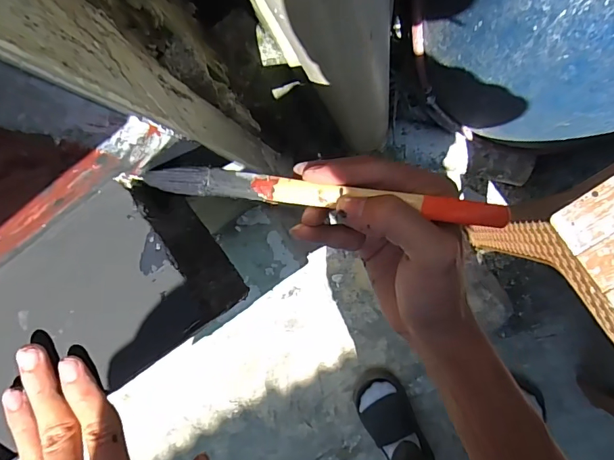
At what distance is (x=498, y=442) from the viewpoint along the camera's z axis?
0.24 meters

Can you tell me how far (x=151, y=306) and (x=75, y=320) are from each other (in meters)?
0.05

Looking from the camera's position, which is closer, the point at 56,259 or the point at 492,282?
the point at 56,259

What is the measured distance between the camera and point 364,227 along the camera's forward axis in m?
0.22

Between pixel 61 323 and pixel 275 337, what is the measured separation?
82.7cm

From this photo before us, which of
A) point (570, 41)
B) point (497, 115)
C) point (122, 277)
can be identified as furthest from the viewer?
point (497, 115)

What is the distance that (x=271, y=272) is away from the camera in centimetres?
50.9

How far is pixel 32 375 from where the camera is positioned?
227mm

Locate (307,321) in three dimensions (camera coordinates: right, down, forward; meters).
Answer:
(0.001, 0.222, 1.020)

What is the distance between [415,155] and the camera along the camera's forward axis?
93.1 centimetres

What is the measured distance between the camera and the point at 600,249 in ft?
1.72

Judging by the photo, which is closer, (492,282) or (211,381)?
(492,282)

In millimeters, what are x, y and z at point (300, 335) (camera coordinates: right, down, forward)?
(-16, 256, 1027)

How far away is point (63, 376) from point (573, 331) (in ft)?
3.36

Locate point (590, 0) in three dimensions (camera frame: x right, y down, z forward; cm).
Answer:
(23.3, -18.8, 34.6)

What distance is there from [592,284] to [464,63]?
334 millimetres

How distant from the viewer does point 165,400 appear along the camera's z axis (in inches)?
43.22

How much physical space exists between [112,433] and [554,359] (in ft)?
3.29

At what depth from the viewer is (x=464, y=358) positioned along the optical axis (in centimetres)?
24.4

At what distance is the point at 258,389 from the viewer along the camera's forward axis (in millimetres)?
1048

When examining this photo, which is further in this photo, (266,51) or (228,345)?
(228,345)

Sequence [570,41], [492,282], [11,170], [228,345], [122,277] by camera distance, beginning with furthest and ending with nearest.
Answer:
[228,345]
[492,282]
[570,41]
[122,277]
[11,170]

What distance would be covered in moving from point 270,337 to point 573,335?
690 mm
